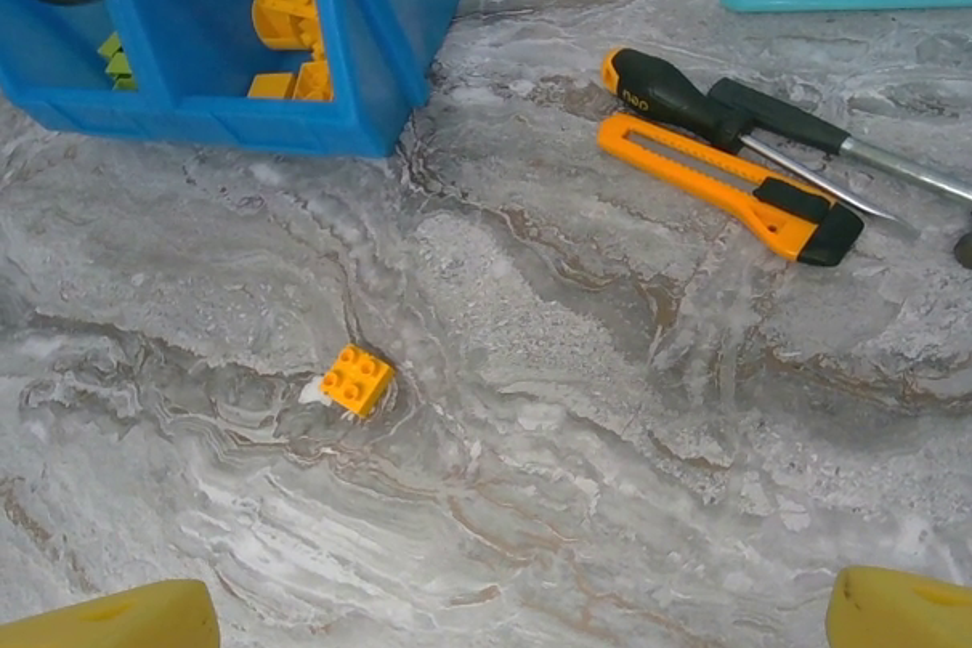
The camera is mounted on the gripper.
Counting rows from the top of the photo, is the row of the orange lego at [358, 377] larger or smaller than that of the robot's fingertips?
The row number is smaller for the orange lego at [358, 377].
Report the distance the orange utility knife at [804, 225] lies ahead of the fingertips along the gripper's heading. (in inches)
Roughly 9.4in.
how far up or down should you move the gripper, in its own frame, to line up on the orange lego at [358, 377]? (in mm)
In the gripper's frame, the vertical correction needed to align with the orange lego at [358, 377] is 81mm down.
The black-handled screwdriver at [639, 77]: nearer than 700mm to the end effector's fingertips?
Yes
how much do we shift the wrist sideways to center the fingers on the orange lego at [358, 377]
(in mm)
86mm to the left, approximately.
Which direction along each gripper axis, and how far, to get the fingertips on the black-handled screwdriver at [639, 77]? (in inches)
It's 2.8in to the right, 2.7in up and 12.5in forward in the gripper's frame.
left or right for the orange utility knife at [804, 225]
Hmm, right.
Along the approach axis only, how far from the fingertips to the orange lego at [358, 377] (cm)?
Roughly 24.0cm.
